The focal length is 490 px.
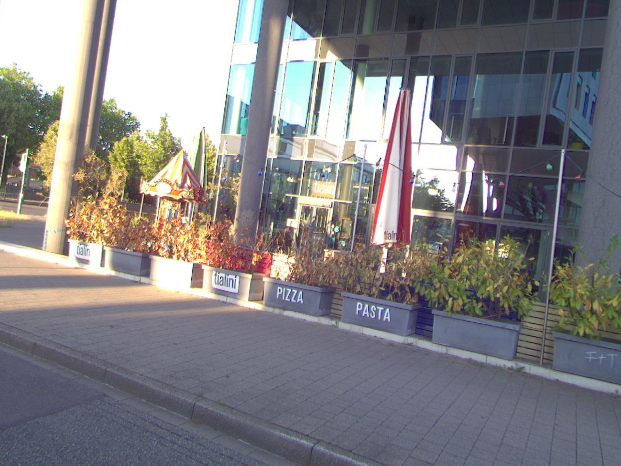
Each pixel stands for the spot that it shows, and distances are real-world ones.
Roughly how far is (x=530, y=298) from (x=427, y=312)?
140 centimetres

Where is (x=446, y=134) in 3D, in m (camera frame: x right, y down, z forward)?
(4.16, -2.90, 15.10)

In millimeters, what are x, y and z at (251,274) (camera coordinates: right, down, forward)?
(-988, 657, 8121)

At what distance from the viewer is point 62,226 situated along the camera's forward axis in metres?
11.3

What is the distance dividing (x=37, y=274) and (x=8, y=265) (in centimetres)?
104

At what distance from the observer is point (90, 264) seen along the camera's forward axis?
960cm

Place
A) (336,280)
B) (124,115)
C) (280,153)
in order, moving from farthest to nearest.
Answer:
(124,115) > (280,153) > (336,280)

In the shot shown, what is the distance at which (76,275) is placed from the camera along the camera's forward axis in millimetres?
8768

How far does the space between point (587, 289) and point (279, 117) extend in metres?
13.8

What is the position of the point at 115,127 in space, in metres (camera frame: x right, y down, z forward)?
(-29.52, -15.38, 73.36)

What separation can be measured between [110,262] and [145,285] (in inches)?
42.2

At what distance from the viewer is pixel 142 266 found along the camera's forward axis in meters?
8.91

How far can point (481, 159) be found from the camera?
14.6m

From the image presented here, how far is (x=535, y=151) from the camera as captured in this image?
1391 centimetres

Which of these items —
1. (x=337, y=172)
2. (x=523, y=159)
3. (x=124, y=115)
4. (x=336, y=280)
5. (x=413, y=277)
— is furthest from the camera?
(x=124, y=115)

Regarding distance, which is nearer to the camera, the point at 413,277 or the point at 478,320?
the point at 478,320

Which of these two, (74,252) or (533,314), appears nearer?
(533,314)

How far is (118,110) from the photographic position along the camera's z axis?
73.1m

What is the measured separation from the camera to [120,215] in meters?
9.77

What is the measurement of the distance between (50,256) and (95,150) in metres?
4.29

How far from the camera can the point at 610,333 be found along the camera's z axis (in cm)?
586

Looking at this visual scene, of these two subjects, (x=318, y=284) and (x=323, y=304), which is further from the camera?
(x=318, y=284)

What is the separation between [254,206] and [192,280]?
390 centimetres
